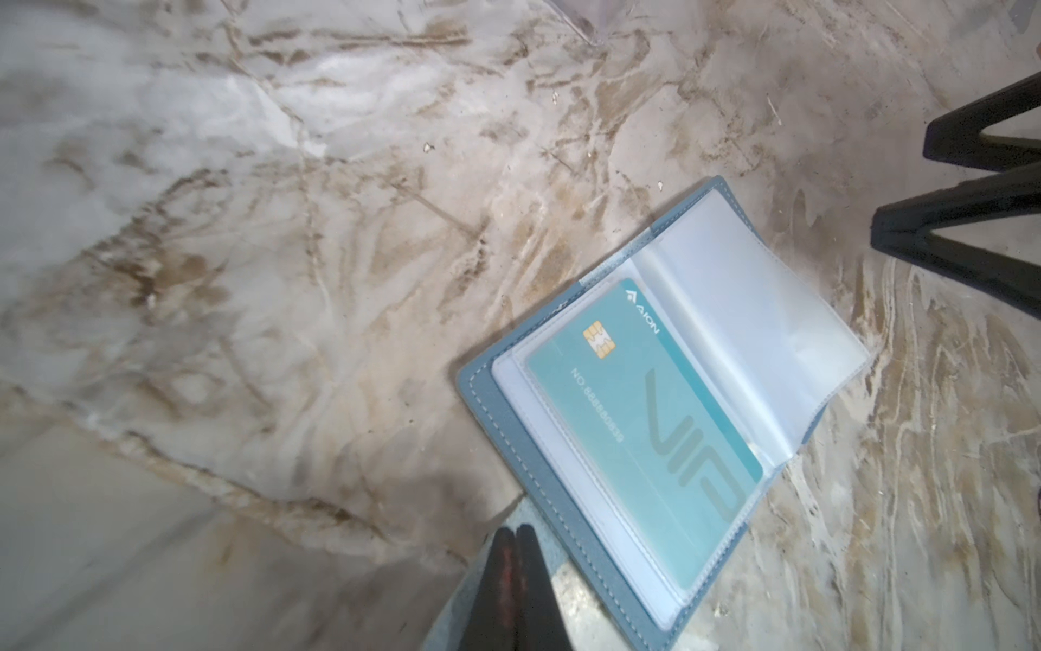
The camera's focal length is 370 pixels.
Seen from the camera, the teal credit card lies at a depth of 126 mm.
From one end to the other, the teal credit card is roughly 87 mm.
